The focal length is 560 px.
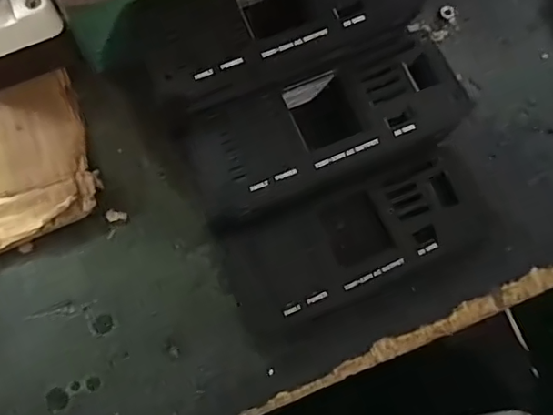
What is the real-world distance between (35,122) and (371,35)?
0.642ft

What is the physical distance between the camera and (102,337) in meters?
0.296

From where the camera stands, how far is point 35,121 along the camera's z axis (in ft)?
1.049

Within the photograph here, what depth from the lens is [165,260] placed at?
309mm

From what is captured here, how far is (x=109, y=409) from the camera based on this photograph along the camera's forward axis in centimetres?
28.5

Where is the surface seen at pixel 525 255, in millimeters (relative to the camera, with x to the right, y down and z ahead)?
(141, 27, 326)

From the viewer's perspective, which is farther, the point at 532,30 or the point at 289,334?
the point at 532,30

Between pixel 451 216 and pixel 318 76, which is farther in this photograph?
pixel 451 216

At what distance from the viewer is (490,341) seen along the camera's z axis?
48.9 cm

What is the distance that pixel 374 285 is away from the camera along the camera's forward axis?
1.001 feet

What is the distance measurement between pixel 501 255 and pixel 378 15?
15.0cm

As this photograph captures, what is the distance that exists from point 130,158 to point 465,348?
329 mm

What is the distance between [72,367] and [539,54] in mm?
333

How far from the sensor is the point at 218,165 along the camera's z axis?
0.915 ft

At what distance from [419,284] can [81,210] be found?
0.192 metres

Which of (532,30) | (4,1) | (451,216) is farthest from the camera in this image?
(532,30)

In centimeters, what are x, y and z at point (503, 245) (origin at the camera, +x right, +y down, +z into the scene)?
(12.9, 2.2, 32.8)

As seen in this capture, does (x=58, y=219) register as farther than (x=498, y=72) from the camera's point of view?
No

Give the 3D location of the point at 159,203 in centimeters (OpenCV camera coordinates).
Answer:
(-6.8, -0.2, 31.8)

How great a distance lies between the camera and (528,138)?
0.345 m

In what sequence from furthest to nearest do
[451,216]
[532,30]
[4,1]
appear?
[532,30] > [451,216] > [4,1]

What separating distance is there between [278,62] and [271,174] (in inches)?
2.22

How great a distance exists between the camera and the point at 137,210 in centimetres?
31.7
